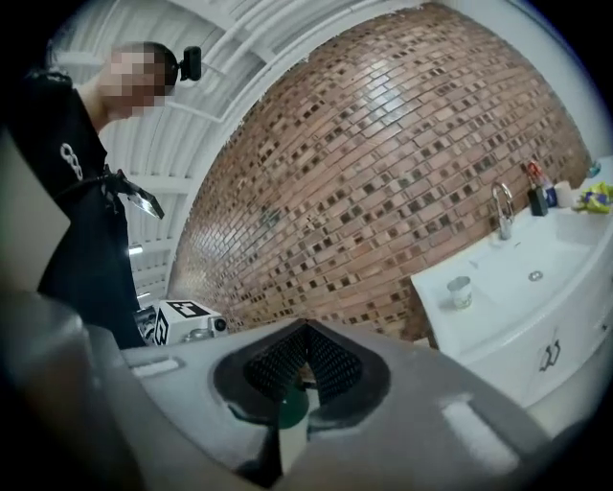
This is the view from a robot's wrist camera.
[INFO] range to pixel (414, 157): 51.9 cm
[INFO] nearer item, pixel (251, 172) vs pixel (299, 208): Pixel (299, 208)
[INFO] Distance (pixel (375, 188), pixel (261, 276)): 98.1 cm
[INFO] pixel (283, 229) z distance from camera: 92.4 cm
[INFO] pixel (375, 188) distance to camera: 63.1 cm
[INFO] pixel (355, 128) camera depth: 61.4 cm
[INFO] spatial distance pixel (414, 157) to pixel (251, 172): 103.6 cm
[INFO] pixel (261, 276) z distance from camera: 109.9 cm
